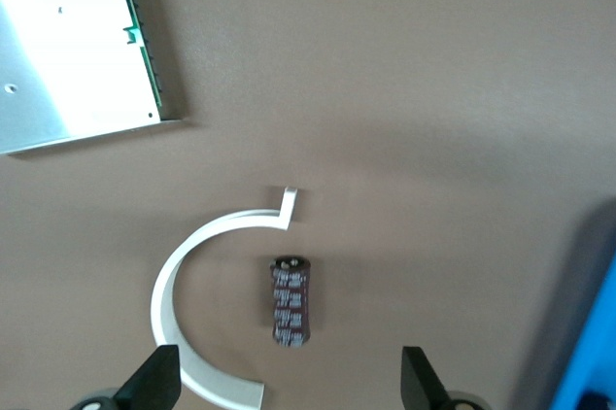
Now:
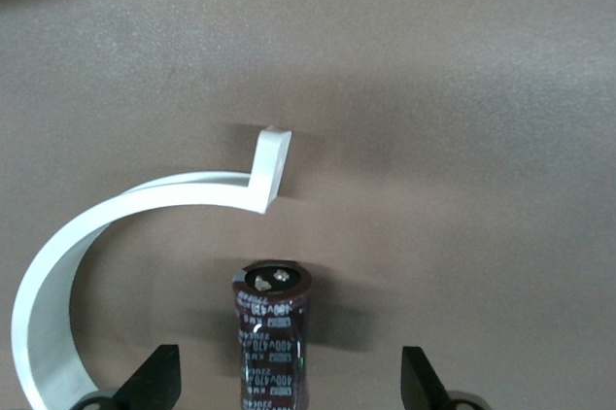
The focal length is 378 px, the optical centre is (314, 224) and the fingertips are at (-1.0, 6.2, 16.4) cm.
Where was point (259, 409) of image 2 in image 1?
[284, 334]
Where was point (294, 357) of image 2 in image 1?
[302, 303]
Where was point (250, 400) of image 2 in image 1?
[279, 329]
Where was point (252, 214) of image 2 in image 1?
[280, 230]
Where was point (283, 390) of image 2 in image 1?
[297, 322]
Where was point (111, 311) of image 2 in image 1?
[197, 287]
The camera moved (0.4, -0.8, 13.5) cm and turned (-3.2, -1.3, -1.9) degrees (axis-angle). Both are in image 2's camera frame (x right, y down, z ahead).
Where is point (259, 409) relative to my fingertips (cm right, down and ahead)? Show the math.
In image 1: (284, 334)
Lens distortion: small
Without the rotation = (284, 334) rotated by (3.2, 1.3, 1.9) degrees = (290, 310)
Disparity in y = 310 - 409 = -99 px
Pixels from centre = 310 - 224 = 86 px
Depth = (focal length * move down - pixels from centre * move ahead) / disparity = (378 * (-0.8) - 86 * 13.5) / (-99) = (-302.4 - 1161) / (-99) = -1463.4 / (-99) = 14.8 cm
Right of the camera = (x - centre x) * depth / focal length = (259 - 314) * 14.8 / 378 = -2.2 cm
Down from the camera = (y - centre y) * depth / focal length = (409 - 224) * 14.8 / 378 = 7.2 cm
Offset = (right, down, depth) - fingertips = (-2.2, 7.2, 14.8) - (-1.0, 6.2, 16.4) = (-1.2, 1.0, -1.6) cm
Between the fingers? yes
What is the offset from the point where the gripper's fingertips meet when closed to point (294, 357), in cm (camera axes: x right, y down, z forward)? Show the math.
In image 1: (302, 303)
Lens distortion: small
Without the rotation = (302, 303) rotated by (3.2, 1.3, 1.9) degrees = (308, 281)
Disparity in y = 281 - 357 = -76 px
Pixels from centre = 281 - 224 = 57 px
Depth = (focal length * move down - pixels from centre * move ahead) / disparity = (378 * (-0.8) - 57 * 13.5) / (-76) = (-302.4 - 769.5) / (-76) = -1071.9 / (-76) = 14.1 cm
Right of the camera = (x - centre x) * depth / focal length = (294 - 314) * 14.1 / 378 = -0.7 cm
Down from the camera = (y - centre y) * depth / focal length = (357 - 224) * 14.1 / 378 = 5.0 cm
Offset = (right, down, depth) - fingertips = (-0.7, 5.0, 14.1) - (-1.0, 6.2, 16.4) = (0.3, -1.2, -2.3) cm
Between the fingers? maybe
